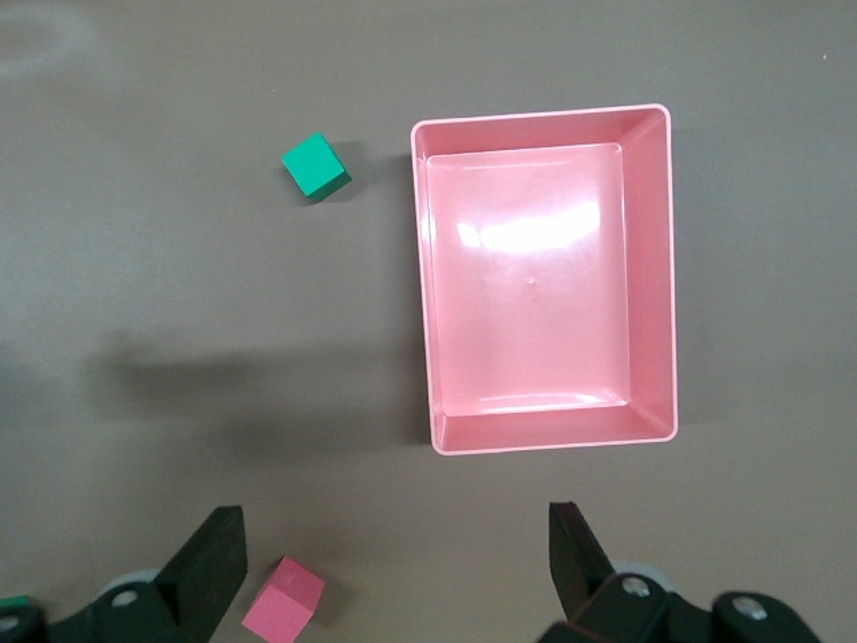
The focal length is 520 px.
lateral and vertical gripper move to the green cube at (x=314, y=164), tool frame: Left 10.7 centimetres; up 18.0 centimetres
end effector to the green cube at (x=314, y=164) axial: 39.3 centimetres
